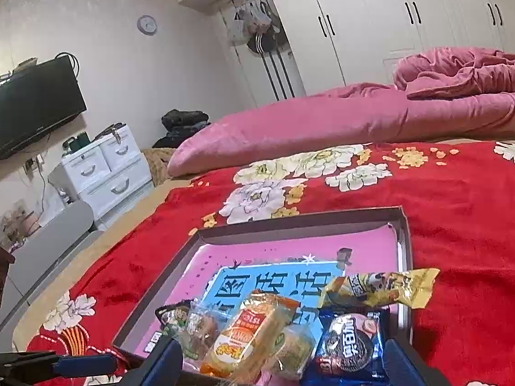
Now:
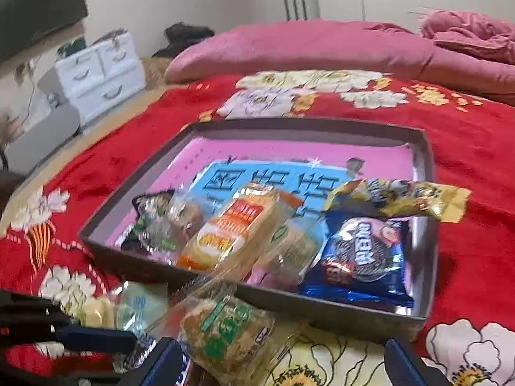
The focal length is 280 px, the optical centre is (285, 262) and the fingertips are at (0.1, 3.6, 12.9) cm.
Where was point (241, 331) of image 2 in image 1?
out of view
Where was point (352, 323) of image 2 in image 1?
out of view
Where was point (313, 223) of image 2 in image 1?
[306, 326]
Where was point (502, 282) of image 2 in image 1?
[484, 339]
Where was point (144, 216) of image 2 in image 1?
[167, 327]
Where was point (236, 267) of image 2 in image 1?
[247, 373]
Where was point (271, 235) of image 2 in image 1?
[274, 340]
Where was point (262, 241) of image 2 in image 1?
[268, 345]
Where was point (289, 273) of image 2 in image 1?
[288, 374]
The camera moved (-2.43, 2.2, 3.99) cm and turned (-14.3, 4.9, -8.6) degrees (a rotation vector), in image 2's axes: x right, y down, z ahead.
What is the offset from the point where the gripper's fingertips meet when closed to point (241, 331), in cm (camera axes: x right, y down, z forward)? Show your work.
Same point in image 1: out of view, so can't triangulate
Depth ≈ 14.1 cm
Right of the camera = (x - centre x) * depth / focal length = (241 - 285) * 14.1 / 280 = -2.2 cm
Down from the camera = (y - centre y) * depth / focal length = (331 - 262) * 14.1 / 280 = 3.5 cm
From the fingertips = (right, down, depth) - fingertips = (-2.2, 3.5, 14.1) - (0.1, 3.6, 12.9) = (-2.3, -0.1, 1.2) cm
Would the fingertips close on that exact spot? maybe
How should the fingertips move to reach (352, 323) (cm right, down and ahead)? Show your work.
Same point in image 1: out of view, so can't triangulate
Depth ≈ 15.1 cm
Right of the camera ≈ 3.8 cm
Down from the camera ≈ 3.4 cm
From the fingertips = (right, down, depth) - fingertips = (3.8, 3.4, 15.1) - (0.1, 3.6, 12.9) = (3.7, -0.2, 2.2) cm
Would the fingertips close on that exact spot? no
